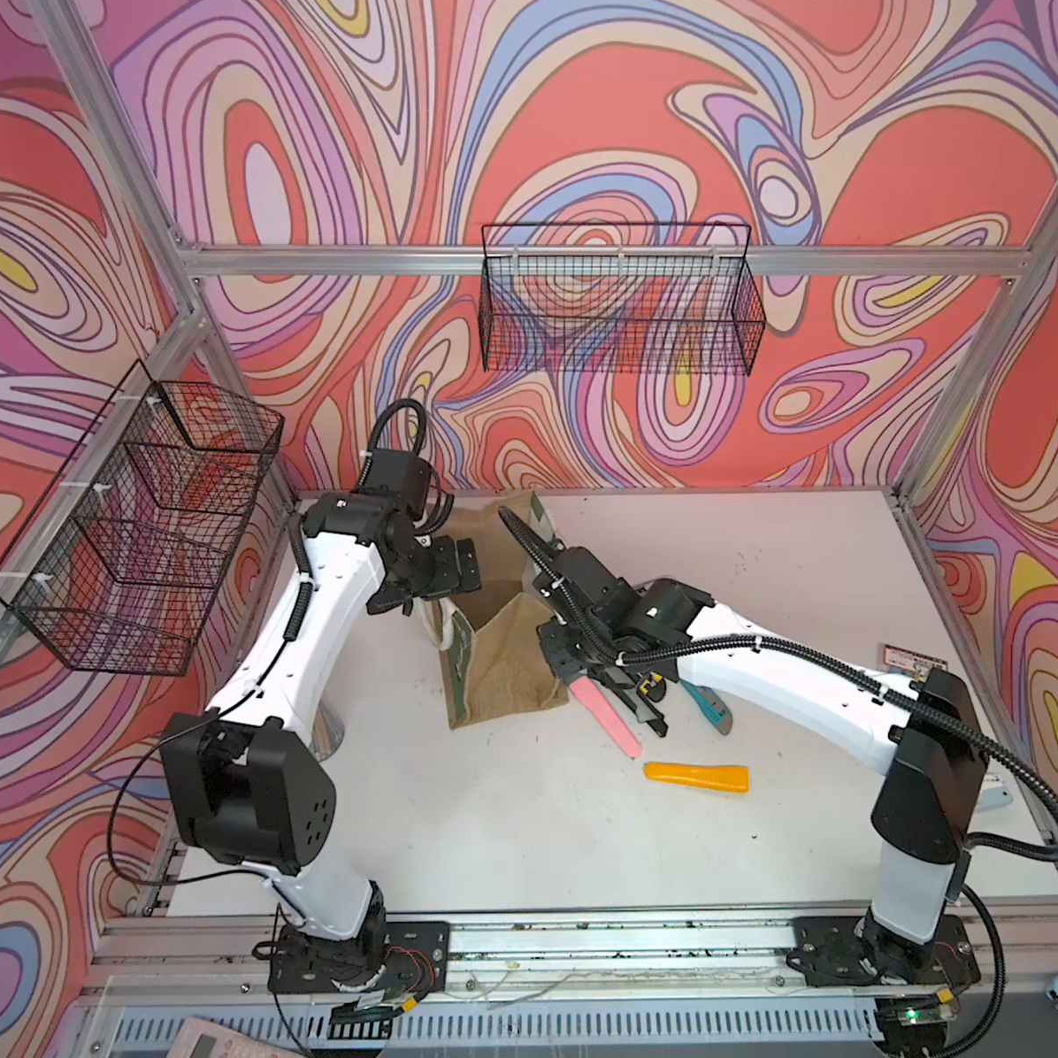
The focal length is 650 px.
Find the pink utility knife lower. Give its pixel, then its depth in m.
(589, 693), 0.959 m
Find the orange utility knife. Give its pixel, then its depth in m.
(708, 778), 0.874 m
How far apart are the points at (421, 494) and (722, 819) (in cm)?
57.5
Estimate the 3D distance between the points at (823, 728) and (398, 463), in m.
0.462
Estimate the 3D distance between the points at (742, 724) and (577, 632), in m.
0.421
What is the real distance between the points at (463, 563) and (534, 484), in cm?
51.1
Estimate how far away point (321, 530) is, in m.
0.561
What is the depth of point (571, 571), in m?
0.603
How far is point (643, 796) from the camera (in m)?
0.876
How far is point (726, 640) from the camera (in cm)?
52.6
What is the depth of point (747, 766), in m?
0.897
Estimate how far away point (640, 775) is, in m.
0.888
